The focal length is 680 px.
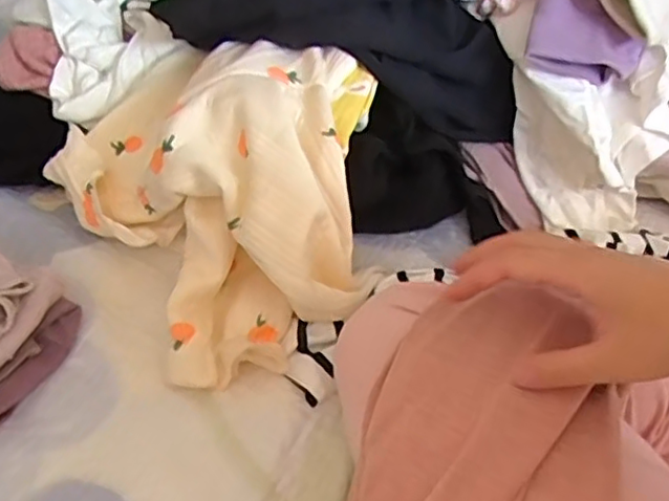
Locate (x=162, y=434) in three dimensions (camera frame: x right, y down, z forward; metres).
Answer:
(-0.139, 0.148, 0.547)

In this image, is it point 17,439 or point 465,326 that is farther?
point 17,439

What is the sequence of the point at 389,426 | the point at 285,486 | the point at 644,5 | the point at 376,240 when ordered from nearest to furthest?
the point at 389,426, the point at 285,486, the point at 644,5, the point at 376,240

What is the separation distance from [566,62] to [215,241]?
351 mm

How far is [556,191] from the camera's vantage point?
683 millimetres

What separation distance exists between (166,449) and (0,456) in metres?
0.14

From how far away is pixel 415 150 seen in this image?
25.36 inches

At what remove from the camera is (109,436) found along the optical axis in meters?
0.55

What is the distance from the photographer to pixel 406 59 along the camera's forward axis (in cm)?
64.3

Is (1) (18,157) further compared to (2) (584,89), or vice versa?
(1) (18,157)

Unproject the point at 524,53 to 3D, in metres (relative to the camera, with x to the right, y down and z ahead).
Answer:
(0.175, -0.180, 0.624)

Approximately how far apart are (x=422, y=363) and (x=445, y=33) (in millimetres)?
381

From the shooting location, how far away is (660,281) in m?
0.35

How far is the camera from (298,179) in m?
0.56

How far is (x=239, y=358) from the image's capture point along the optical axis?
570 millimetres

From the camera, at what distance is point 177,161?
0.57m

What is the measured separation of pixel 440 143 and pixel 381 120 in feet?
0.21

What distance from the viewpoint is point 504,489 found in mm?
370

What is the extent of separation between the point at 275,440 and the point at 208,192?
0.21 metres

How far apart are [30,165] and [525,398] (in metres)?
0.65

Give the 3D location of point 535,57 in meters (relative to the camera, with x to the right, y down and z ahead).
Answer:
(0.181, -0.175, 0.614)

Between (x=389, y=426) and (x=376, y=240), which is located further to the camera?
(x=376, y=240)

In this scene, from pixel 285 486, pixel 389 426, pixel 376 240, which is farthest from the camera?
pixel 376 240
